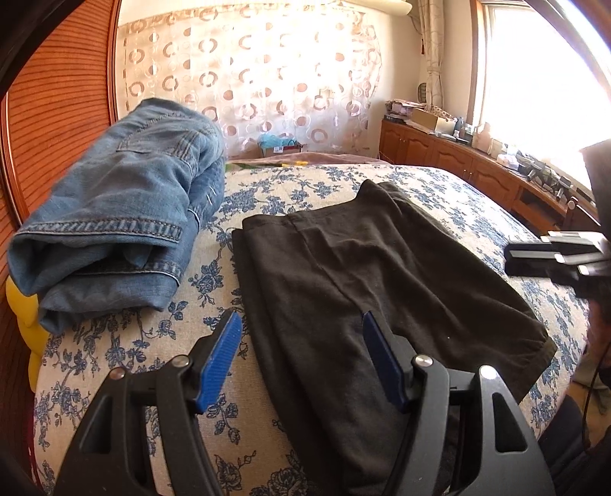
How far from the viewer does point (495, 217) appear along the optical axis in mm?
304

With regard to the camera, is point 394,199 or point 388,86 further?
point 388,86

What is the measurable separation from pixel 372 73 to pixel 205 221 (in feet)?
7.362

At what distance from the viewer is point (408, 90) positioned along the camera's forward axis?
5.836ft

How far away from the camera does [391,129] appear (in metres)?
1.871

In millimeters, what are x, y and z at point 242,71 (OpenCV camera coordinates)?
(-490, -1452, 1415)

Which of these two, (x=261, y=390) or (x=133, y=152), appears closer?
(x=261, y=390)

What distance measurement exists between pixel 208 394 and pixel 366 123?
233.5cm

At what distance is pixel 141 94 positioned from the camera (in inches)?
48.73

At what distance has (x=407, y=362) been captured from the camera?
0.232 ft

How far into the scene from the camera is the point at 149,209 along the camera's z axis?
122 mm

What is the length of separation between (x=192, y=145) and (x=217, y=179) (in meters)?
0.101

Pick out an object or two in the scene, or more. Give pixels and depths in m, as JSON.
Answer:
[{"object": "black pants", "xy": [367, 275], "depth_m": 0.167}]

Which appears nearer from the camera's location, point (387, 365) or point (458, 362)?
point (387, 365)

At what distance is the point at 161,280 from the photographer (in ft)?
0.459

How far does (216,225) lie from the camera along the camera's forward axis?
24.4 centimetres

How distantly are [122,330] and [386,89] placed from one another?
2466mm

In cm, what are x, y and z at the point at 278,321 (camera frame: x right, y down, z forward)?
(-1.5, 4.2, 14.1)
